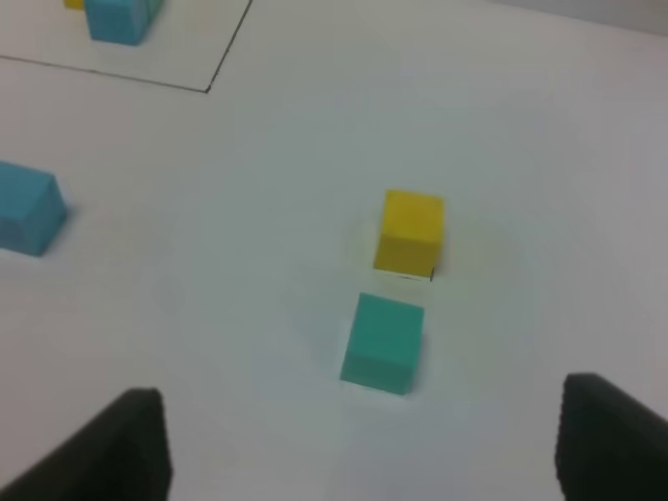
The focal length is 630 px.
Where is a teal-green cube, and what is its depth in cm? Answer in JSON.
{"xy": [383, 341], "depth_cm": 35.7}
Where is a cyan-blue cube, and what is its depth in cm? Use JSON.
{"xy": [26, 208], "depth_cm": 38.6}
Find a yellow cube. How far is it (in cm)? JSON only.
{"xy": [410, 231], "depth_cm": 40.8}
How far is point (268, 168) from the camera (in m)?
0.488
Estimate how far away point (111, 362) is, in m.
0.373
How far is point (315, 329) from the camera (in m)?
0.400
